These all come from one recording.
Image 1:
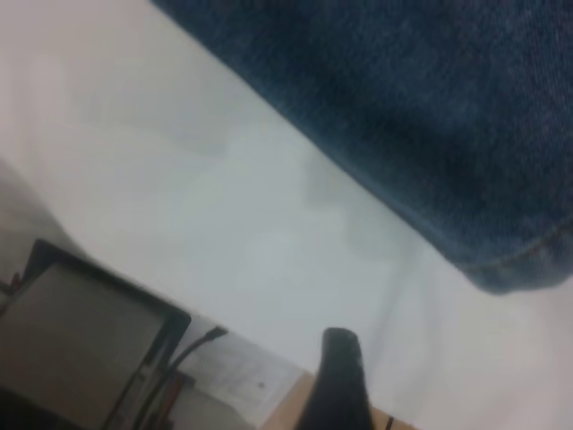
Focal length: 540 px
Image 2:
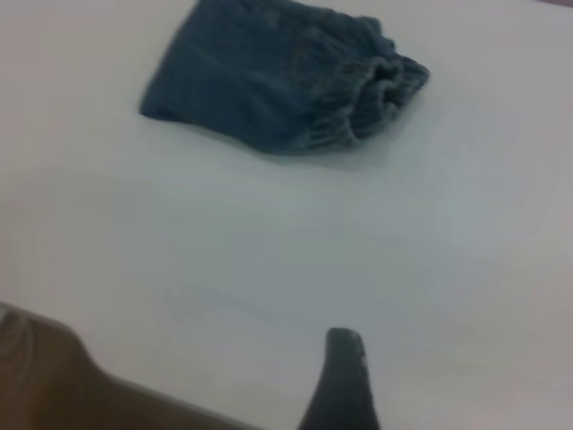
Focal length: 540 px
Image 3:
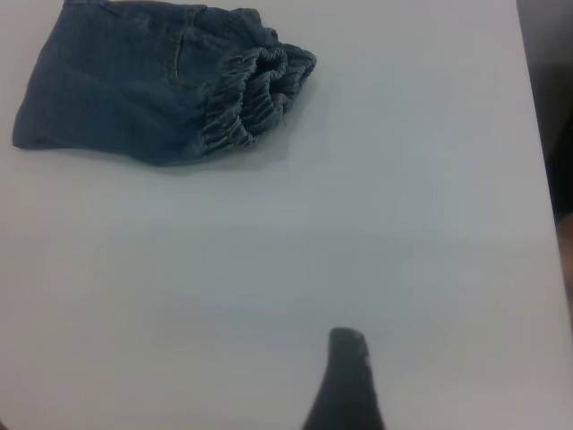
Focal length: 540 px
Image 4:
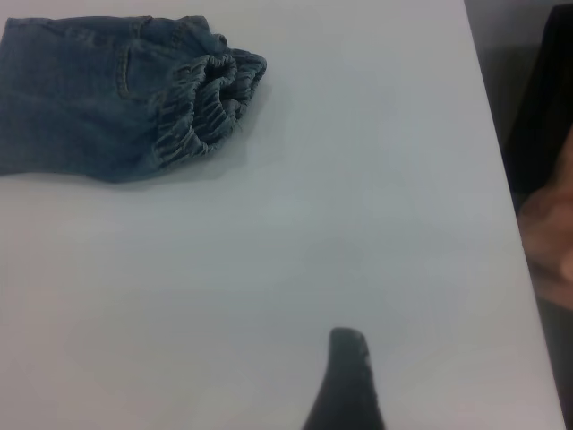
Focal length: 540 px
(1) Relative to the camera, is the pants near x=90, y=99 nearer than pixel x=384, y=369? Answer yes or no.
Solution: no
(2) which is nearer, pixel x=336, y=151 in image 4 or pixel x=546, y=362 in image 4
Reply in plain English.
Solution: Pixel x=546, y=362 in image 4 is nearer the lens.
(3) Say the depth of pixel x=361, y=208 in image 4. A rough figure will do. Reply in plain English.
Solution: I'd estimate 489 mm.
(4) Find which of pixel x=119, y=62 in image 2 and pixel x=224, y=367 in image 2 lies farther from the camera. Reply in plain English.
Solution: Pixel x=119, y=62 in image 2 is farther.
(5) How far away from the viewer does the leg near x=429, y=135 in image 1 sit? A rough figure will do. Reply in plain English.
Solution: I'd estimate 172 mm.
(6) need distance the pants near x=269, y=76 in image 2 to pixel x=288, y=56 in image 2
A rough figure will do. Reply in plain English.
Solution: It comes to 34 mm.
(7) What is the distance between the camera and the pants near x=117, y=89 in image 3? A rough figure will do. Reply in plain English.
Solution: Its depth is about 547 mm.
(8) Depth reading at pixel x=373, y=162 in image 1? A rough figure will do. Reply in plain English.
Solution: Maybe 177 mm.
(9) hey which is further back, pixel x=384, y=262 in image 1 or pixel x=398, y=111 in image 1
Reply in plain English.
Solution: Pixel x=384, y=262 in image 1 lies farther out.
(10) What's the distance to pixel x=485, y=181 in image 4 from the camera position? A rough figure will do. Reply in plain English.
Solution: It's about 505 mm away.
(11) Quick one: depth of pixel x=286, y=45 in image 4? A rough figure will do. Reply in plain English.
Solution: Maybe 609 mm.
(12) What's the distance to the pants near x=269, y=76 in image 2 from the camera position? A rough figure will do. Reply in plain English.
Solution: Estimated at 579 mm.
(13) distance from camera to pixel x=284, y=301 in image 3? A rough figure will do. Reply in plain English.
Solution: 441 mm from the camera.
